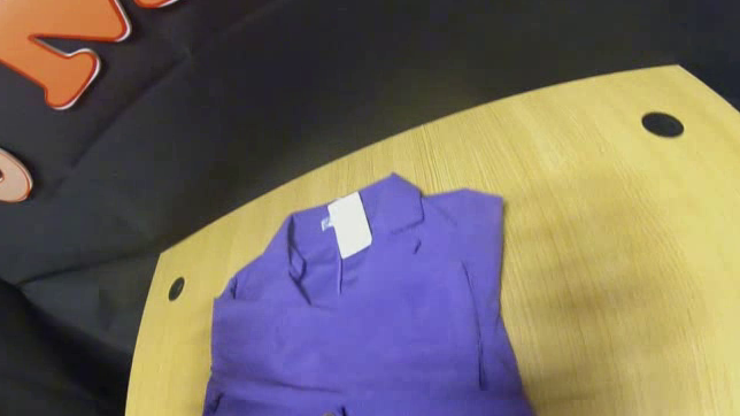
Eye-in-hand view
Estimate depth: the spot at pixel (x=199, y=371).
That's 17.5 inches.
Estimate the distance between the camera and the spot at pixel (x=461, y=285).
Somewhere near 12.8 inches.
Measured from the camera, is the spot at pixel (x=671, y=355) farther than the spot at pixel (x=68, y=318)?
no
I want to know how far the spot at pixel (x=199, y=371) is from the spot at pixel (x=671, y=355).
Close to 22.6 inches.
what depth is the spot at pixel (x=67, y=333) at
About 26.1 inches from the camera.
Estimate depth: the spot at pixel (x=632, y=369).
The spot at pixel (x=632, y=369) sits about 8.2 inches away.
